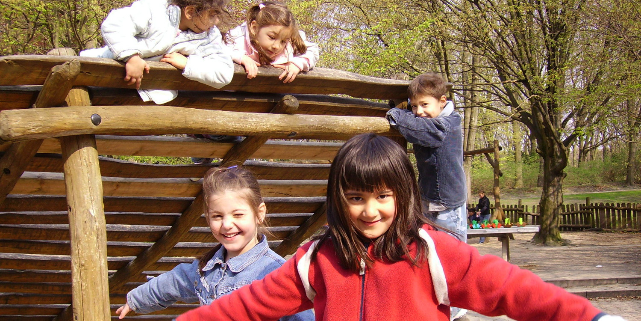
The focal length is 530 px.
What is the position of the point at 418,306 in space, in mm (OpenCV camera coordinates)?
(295, 440, 1618)

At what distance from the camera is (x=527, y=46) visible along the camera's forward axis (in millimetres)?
14203

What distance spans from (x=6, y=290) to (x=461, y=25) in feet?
41.9

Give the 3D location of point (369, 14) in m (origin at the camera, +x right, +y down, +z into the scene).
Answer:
(1.54, -4.62, 16.94)

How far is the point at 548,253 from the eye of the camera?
45.9 ft

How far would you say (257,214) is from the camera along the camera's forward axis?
237cm

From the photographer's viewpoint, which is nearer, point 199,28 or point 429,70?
point 199,28

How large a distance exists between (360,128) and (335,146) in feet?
1.90

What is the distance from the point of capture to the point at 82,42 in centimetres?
972

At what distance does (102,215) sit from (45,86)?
0.72 metres

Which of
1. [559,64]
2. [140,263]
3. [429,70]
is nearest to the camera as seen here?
[140,263]

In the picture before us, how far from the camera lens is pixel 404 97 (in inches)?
157

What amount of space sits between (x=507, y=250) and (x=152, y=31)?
31.9 ft

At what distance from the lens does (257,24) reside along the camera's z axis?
349 centimetres

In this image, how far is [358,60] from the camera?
52.4 ft

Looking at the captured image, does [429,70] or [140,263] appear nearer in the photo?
[140,263]

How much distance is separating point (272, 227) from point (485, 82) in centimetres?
1210

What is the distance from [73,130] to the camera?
8.57 ft

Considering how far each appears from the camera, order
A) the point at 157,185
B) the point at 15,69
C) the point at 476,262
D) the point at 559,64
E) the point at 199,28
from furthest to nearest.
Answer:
the point at 559,64
the point at 157,185
the point at 199,28
the point at 15,69
the point at 476,262

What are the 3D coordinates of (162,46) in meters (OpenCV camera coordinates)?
(-0.88, -0.64, 2.99)

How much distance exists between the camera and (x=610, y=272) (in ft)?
34.2

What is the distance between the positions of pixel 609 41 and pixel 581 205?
32.2ft
